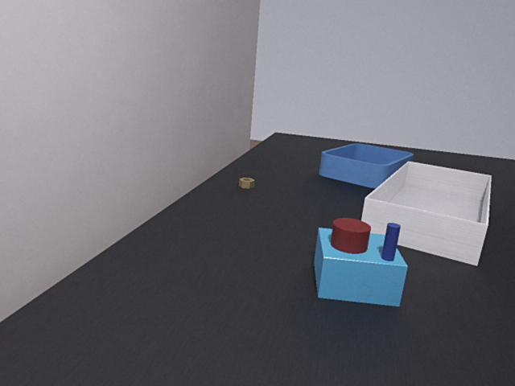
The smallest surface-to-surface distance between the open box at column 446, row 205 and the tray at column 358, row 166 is 24mm.
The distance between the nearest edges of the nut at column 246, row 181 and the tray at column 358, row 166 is 194mm.
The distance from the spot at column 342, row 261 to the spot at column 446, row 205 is 442mm.
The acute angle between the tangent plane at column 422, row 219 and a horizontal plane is 90 degrees.
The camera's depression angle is 17 degrees.
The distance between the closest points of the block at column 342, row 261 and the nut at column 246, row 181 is 299mm.
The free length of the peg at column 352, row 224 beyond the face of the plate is 24mm.
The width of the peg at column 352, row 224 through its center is 39mm.
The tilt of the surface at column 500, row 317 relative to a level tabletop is 0 degrees.
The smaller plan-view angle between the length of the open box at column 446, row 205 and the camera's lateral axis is 60 degrees.
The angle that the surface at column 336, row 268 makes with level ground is 90 degrees.
